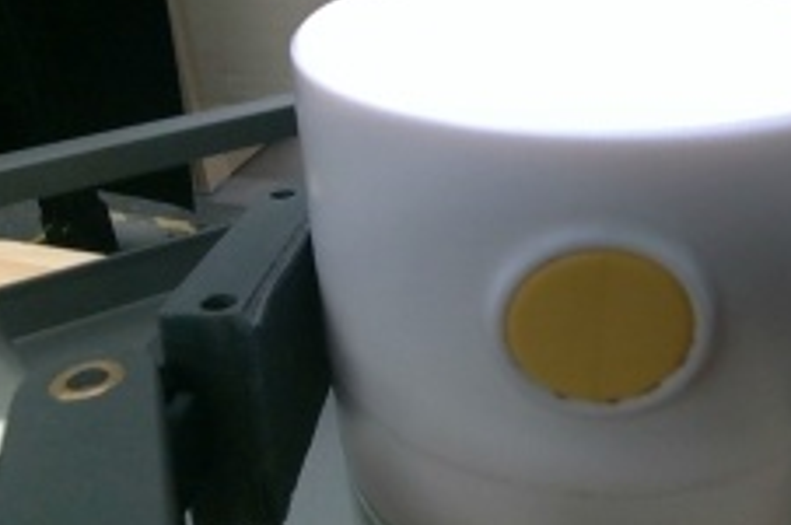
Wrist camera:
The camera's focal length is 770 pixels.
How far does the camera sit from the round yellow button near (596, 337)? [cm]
In camera coordinates, the round yellow button near (596, 337) has a depth of 6.3cm.

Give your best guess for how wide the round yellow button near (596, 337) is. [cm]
A grasp on the round yellow button near (596, 337) requires a jaw opening of about 1.6cm.

